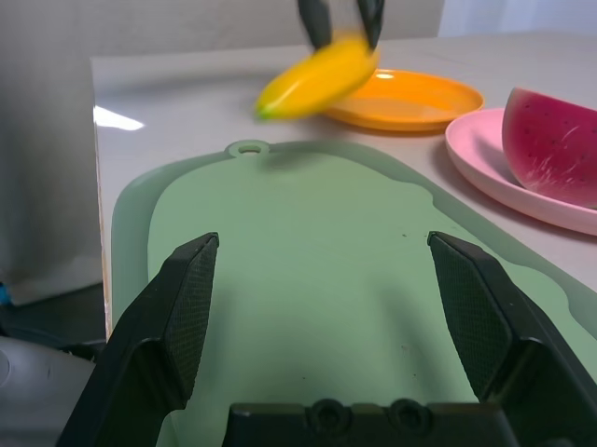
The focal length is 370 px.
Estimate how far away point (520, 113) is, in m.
0.246
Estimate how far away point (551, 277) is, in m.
0.185
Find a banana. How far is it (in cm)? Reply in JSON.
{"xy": [342, 65], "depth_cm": 25.7}
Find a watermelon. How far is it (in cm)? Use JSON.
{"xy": [548, 132], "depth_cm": 22.8}
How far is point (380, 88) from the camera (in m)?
0.438
